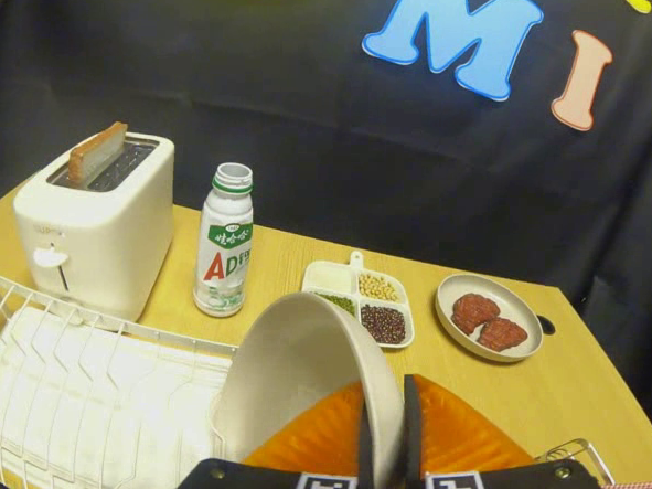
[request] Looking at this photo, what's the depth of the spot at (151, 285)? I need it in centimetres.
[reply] Its depth is about 39.3 cm.
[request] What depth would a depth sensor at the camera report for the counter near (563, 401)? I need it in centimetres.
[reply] 38.5 cm from the camera.
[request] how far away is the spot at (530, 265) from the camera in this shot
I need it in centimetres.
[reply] The depth is 91.9 cm.
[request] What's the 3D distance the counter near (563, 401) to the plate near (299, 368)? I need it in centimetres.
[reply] My estimate is 42.5 cm.
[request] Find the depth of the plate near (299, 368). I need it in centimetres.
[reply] 20.4 cm from the camera.
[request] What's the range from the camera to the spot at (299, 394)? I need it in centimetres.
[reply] About 19.9 cm from the camera.
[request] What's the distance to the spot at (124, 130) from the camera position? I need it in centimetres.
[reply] Roughly 36.5 cm.
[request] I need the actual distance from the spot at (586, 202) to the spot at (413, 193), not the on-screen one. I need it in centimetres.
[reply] Around 53.8 cm.
